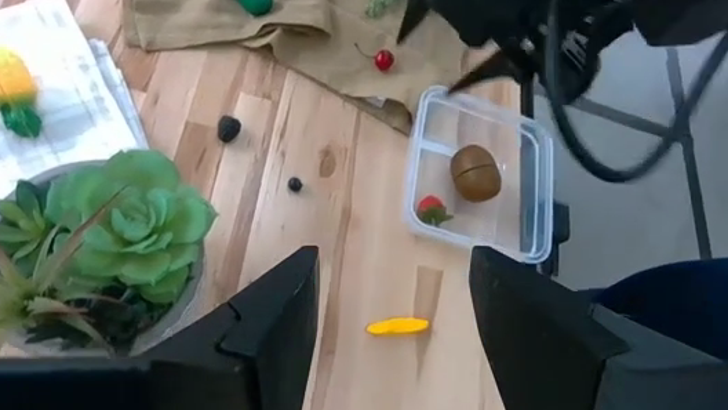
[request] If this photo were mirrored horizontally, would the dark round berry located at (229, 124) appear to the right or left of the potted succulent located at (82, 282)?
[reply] Left
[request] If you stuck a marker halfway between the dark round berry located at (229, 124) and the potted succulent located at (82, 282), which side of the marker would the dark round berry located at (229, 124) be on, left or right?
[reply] Right
